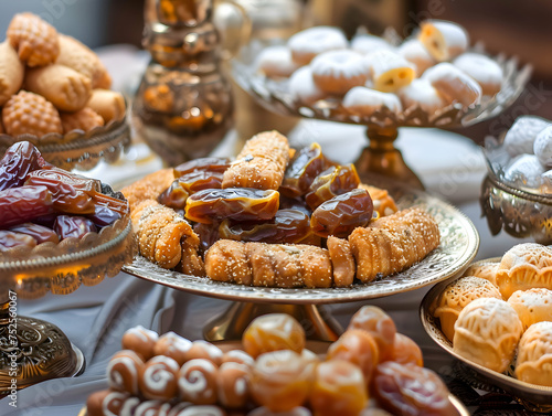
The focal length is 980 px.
1. What's the distance from my viewpoint to the silver serving platter at [397, 284]? In millimeters, please.
Maybe 560 millimeters.
2. What's the distance from my viewpoint to the cigar-shaped pastry at [393, 243]? In millimeters, please.
Maybe 582 millimeters.
3. What's the distance from my viewpoint to the maamoul cookie at [488, 333]? In millimeters, please.
Maybe 524 millimeters.
